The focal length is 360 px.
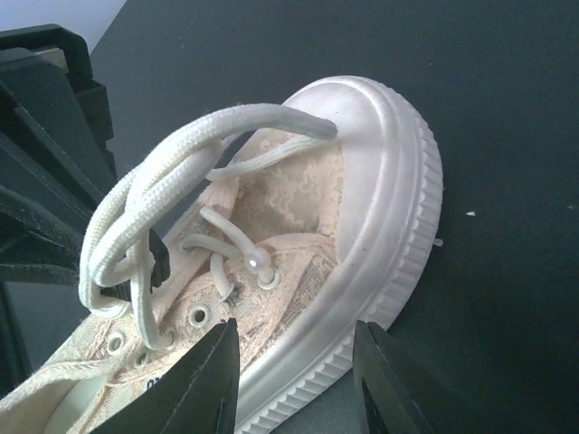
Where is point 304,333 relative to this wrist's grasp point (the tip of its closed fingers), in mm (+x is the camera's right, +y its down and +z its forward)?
(4, 6, 24)

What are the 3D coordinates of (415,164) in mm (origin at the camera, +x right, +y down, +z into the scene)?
(46, -19, 124)

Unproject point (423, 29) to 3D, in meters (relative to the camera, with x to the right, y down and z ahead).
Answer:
(0.076, -0.104, 0.193)

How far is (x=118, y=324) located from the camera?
138 mm

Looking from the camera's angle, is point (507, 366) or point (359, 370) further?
point (507, 366)

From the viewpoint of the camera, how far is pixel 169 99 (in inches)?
13.03

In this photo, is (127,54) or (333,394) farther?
(127,54)

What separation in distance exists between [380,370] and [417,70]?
0.550ft

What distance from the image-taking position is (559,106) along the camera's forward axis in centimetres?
13.9

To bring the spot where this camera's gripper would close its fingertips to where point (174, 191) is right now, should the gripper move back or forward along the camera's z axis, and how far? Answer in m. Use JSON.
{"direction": "back", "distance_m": 0.020}

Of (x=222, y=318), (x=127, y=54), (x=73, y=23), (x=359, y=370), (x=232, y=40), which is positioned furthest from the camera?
(x=73, y=23)

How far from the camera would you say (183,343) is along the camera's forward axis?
132mm

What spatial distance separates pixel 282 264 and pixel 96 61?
54.3 centimetres

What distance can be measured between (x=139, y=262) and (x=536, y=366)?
0.13 metres

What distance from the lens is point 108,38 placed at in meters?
0.53

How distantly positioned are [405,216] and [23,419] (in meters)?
0.18

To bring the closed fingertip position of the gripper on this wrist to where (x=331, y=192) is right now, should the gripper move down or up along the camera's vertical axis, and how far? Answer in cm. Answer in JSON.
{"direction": "up", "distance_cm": 4.2}

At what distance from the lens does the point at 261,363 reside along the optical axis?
0.12 metres

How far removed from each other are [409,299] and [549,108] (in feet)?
0.31

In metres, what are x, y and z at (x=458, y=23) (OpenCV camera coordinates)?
(0.090, -0.101, 0.182)

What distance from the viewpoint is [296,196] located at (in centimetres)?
14.9

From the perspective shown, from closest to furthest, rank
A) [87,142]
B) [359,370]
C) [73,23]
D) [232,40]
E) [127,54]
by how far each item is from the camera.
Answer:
[359,370]
[87,142]
[232,40]
[127,54]
[73,23]

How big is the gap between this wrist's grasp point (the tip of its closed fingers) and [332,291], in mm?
27

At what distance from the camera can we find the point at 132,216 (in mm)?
79

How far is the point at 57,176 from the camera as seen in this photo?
0.344 ft

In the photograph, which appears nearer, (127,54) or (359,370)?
(359,370)

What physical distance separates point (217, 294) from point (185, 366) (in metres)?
0.07
